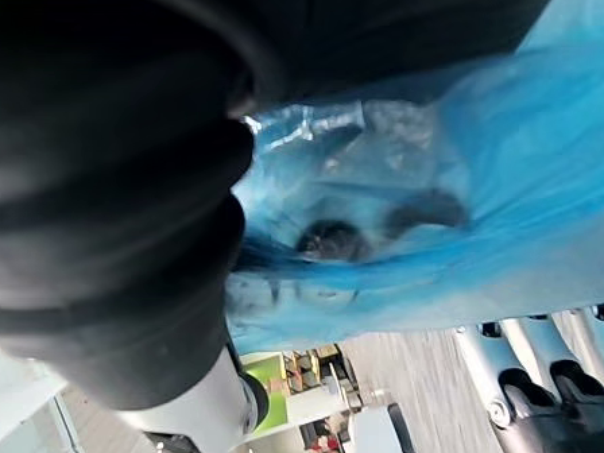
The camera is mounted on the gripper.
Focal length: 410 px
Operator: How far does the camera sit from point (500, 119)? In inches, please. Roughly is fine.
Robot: It's 3 inches away.
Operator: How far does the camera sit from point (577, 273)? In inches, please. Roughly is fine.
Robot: It's 5 inches away.
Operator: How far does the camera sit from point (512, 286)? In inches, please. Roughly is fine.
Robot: It's 5 inches away.
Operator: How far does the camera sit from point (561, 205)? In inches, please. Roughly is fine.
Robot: It's 3 inches away.
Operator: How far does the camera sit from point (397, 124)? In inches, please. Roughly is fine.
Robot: It's 3 inches away.
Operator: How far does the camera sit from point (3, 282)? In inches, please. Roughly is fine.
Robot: It's 2 inches away.
